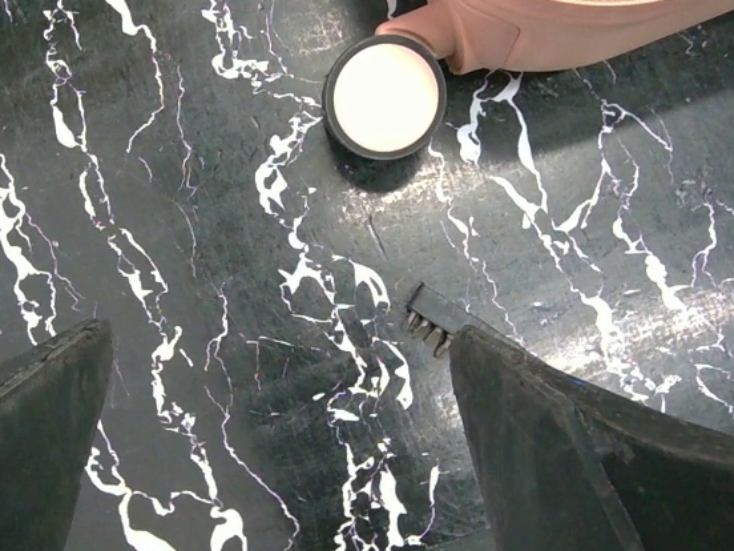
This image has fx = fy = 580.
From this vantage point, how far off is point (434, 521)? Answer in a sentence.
The estimated depth of point (434, 521) from the camera is 300 mm.

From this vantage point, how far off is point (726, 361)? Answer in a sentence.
The estimated depth of point (726, 361) from the camera is 304 mm.

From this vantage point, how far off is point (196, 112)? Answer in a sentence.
The estimated depth of point (196, 112) from the camera is 307 mm.

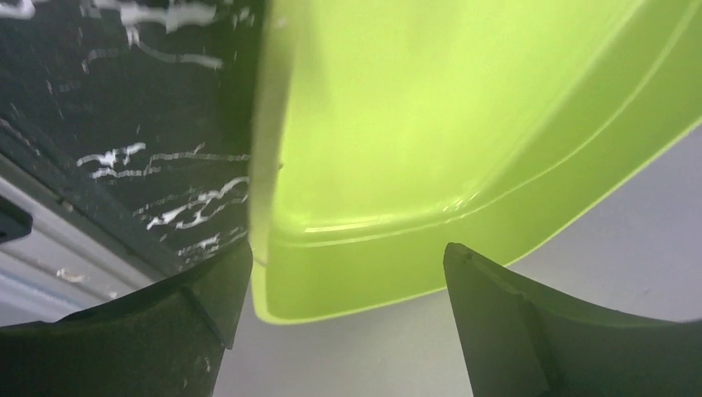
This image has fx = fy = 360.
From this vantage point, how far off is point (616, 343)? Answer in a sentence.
The estimated depth of point (616, 343) from the camera is 54 mm.

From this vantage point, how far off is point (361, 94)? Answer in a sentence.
The estimated depth of point (361, 94) from the camera is 223 mm.

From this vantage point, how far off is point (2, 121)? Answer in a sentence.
The estimated depth of point (2, 121) from the camera is 169 mm.

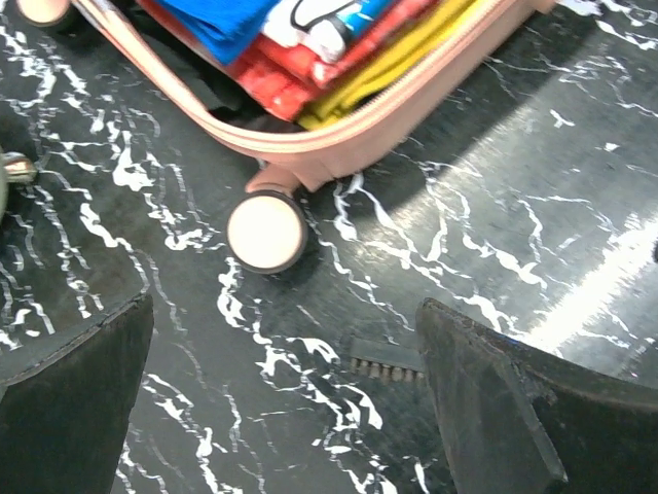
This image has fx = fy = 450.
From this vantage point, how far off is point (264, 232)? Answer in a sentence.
The estimated depth of point (264, 232) from the camera is 283 mm.

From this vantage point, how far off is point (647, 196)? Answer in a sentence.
The estimated depth of point (647, 196) from the camera is 295 mm.

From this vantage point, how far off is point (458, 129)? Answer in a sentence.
The estimated depth of point (458, 129) from the camera is 322 mm.

